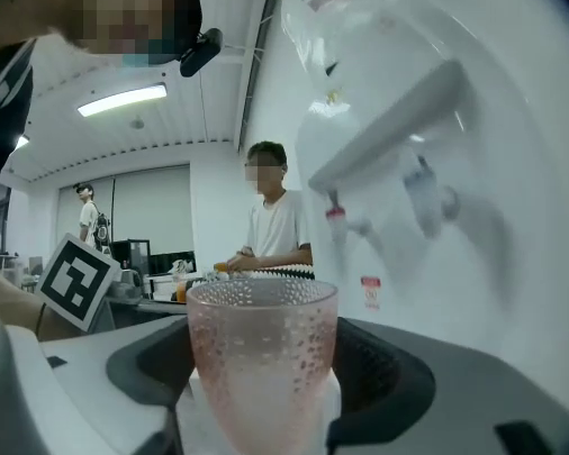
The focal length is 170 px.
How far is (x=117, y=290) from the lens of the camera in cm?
11.0

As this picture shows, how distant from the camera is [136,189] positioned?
2627mm

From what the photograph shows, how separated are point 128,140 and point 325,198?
3.773 m

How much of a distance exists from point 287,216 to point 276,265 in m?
0.261

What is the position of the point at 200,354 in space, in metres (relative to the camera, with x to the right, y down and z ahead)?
(-0.037, 0.058, 0.060)

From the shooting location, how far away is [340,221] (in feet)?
0.665

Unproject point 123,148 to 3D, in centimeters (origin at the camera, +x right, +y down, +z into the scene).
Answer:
(-307.3, -156.6, 229.6)

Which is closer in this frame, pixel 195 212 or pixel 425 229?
pixel 425 229

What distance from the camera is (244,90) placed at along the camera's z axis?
1.810 meters

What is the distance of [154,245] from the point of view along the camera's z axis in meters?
2.635

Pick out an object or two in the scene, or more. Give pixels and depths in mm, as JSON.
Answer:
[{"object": "cup", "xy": [261, 363], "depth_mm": 56}]

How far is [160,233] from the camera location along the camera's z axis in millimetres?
2694

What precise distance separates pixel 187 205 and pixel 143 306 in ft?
10.807

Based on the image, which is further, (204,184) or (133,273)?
(204,184)

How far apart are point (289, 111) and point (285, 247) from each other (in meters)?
0.931

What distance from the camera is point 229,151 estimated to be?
3061mm

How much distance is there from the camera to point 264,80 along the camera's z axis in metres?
1.437
